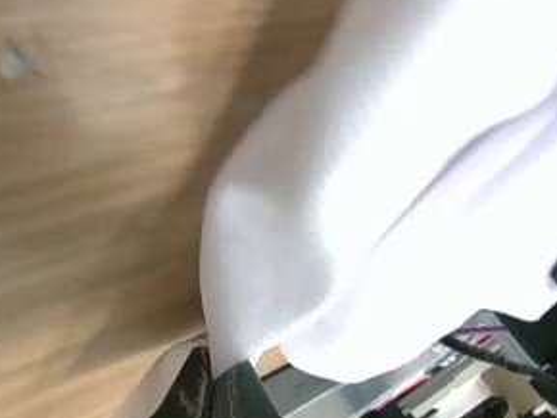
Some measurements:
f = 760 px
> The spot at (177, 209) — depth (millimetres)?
130 mm.
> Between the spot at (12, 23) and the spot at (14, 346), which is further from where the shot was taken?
The spot at (14, 346).
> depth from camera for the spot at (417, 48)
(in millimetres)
112 mm.
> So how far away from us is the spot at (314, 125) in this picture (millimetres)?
119 mm.
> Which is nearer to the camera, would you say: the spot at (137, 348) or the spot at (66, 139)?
The spot at (66, 139).
